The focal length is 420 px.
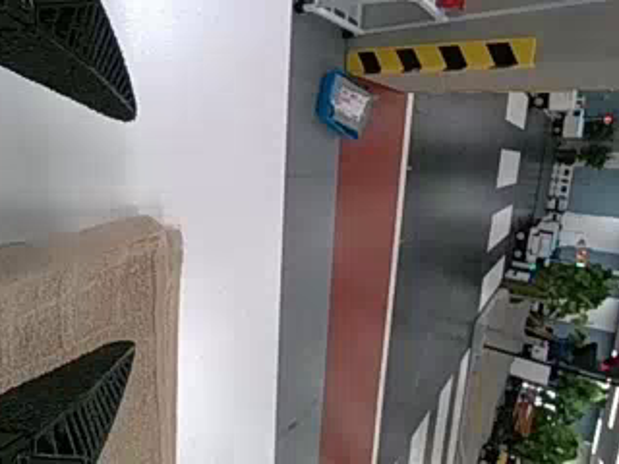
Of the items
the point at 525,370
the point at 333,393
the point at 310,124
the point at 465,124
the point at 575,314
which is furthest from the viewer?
the point at 525,370

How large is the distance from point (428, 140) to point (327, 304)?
1665 mm

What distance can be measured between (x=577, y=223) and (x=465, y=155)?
11.53m

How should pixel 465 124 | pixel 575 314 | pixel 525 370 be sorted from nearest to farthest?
1. pixel 465 124
2. pixel 575 314
3. pixel 525 370

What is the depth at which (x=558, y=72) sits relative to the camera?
1729 millimetres

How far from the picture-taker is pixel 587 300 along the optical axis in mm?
7766

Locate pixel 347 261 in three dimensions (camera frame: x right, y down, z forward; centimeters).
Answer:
(20.8, 16.6, 233.4)

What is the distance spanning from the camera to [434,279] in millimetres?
3965

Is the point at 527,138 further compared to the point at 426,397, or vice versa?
the point at 527,138

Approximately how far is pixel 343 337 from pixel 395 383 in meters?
1.30

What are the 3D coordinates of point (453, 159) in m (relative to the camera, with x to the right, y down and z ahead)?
(1.327, -0.669, 3.872)

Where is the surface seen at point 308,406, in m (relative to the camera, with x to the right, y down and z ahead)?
(-0.006, 0.922, 2.203)

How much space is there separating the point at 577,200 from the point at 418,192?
1271.9 centimetres

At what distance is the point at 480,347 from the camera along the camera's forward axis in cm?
619.5

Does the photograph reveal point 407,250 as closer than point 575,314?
Yes

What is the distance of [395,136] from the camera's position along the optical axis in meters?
2.64

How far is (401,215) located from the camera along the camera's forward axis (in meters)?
2.96

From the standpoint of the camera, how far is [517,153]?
719.8 centimetres

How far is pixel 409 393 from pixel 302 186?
9.095 ft

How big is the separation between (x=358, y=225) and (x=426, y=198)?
121.6cm

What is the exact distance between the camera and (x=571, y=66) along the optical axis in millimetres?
1618

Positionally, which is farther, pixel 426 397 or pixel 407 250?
pixel 426 397

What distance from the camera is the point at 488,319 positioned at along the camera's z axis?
21.467ft
